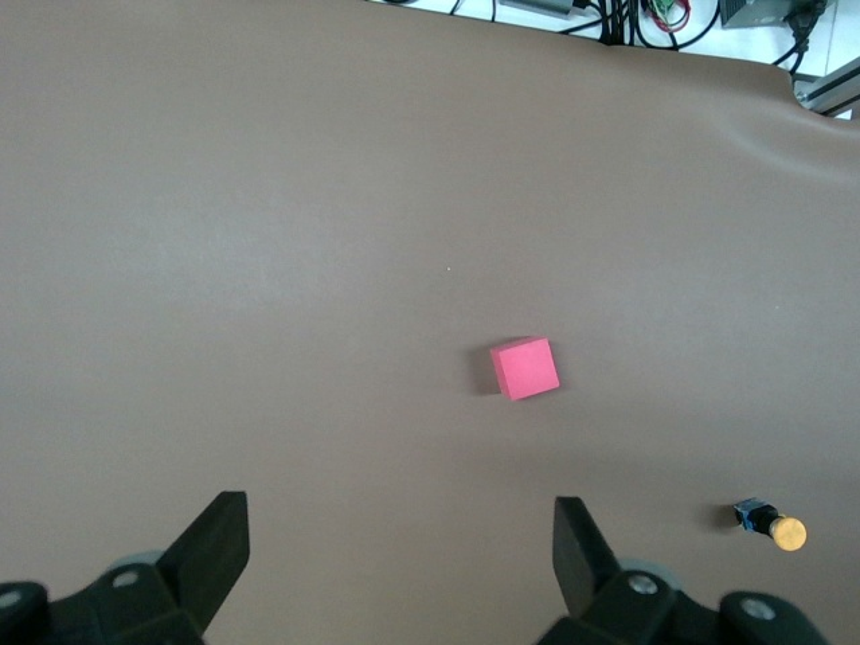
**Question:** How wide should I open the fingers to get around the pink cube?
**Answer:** Roughly 6.7 centimetres.

